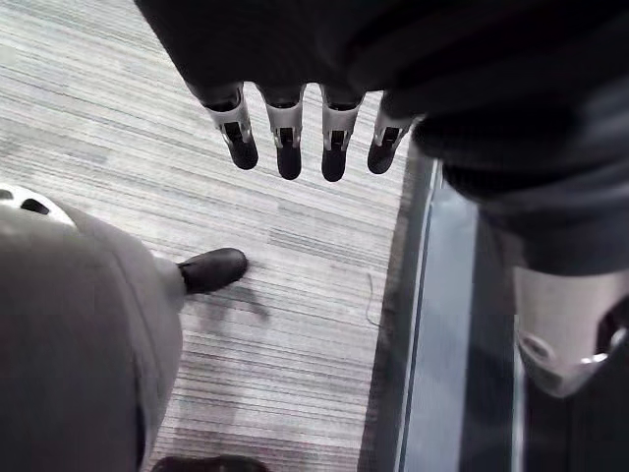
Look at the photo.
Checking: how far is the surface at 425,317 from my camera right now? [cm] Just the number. 45.1
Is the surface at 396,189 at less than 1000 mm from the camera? Yes
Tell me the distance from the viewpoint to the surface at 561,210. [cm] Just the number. 6.5
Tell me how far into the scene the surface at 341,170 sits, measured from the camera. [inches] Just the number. 7.1
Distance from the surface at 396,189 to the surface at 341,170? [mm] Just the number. 479
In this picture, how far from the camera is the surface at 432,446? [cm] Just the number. 42.3
